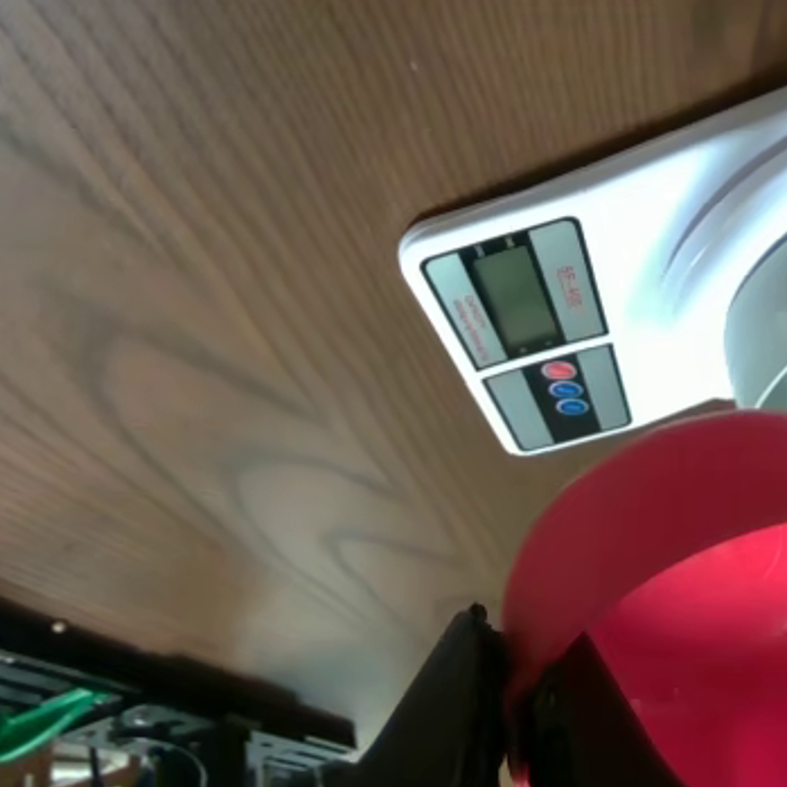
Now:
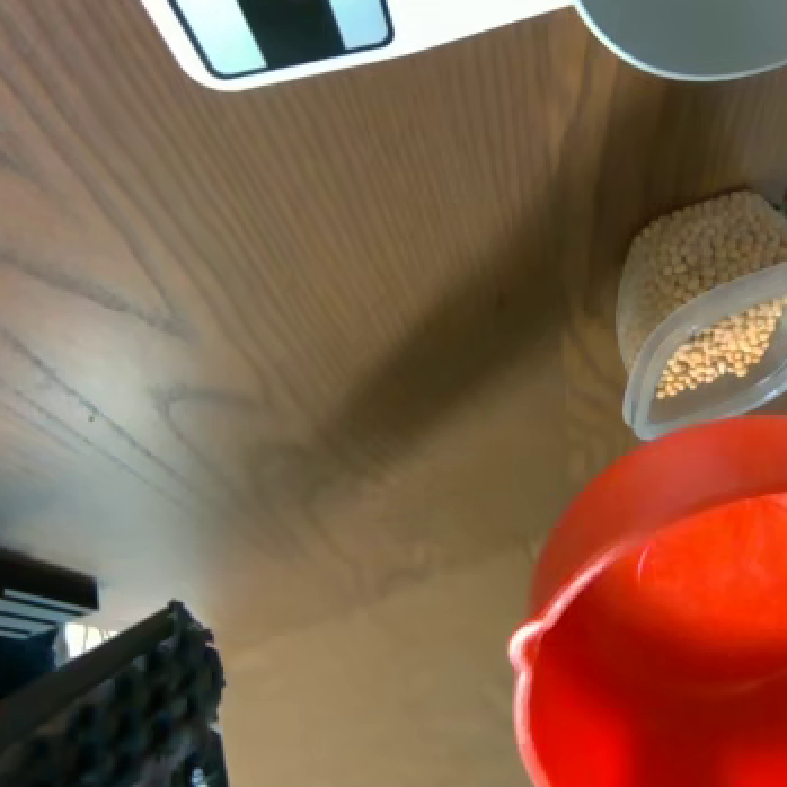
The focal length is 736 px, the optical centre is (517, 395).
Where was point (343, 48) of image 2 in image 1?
[600, 430]
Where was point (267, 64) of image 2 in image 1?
[554, 442]
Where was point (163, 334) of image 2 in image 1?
[451, 567]
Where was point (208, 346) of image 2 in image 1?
[477, 570]
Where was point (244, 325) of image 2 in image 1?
[503, 556]
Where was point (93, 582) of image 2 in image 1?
[352, 725]
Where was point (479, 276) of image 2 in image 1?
hidden
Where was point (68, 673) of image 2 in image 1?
on the gripper
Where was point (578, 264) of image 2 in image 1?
hidden
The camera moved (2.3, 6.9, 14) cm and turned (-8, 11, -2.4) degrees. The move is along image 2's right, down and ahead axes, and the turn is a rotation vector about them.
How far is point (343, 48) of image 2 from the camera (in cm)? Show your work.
Same point in image 1: (600, 430)
Lens distortion: small
Without the rotation = (600, 430) rotated by (8, -11, 2.4) degrees = (459, 327)
Parallax in y = 327 − 48 = 279 px
Pixels from centre = 327 − 395 = -68 px
Depth = (focal length × move down − pixels from centre × move ahead) / parallax = (736 × 6.9 − (-68) × 14) / 279 = (5078.4 − (-952)) / 279 = 6030.4 / 279 = 21.6 cm
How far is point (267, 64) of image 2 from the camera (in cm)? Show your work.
Same point in image 1: (554, 442)
Lens distortion: small
Without the rotation = (554, 442) rotated by (8, -11, 2.4) degrees = (412, 337)
Parallax in y = 337 − 64 = 273 px
Pixels from centre = 337 − 395 = -58 px
Depth = (focal length × move down − pixels from centre × move ahead) / parallax = (736 × 6.9 − (-58) × 14) / 273 = (5078.4 − (-812)) / 273 = 5890.4 / 273 = 21.6 cm
